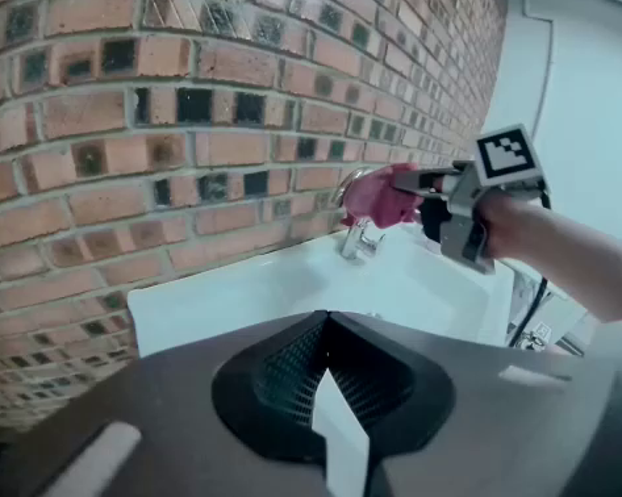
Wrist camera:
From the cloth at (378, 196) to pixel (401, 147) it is 0.361 m.
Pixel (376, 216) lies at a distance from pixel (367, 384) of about 0.244 m.
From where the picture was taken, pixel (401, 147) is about 0.508 m away.
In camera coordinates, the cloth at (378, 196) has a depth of 0.278 m.
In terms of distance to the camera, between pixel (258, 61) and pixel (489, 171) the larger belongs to pixel (258, 61).
